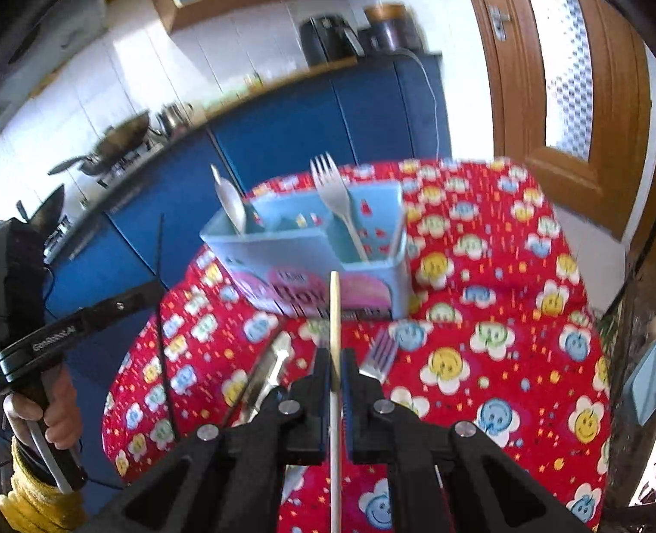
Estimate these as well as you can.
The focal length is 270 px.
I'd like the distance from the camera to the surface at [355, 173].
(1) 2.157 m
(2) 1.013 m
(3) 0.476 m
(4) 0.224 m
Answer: (3)
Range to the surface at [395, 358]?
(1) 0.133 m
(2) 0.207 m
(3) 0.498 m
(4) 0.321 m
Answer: (2)
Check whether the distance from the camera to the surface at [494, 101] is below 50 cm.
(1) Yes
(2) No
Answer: (2)
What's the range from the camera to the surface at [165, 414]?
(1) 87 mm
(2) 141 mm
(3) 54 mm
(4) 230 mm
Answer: (4)
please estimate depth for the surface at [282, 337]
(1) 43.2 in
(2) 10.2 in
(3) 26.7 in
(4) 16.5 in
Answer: (2)
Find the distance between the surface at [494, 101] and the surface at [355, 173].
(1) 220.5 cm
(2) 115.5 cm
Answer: (2)
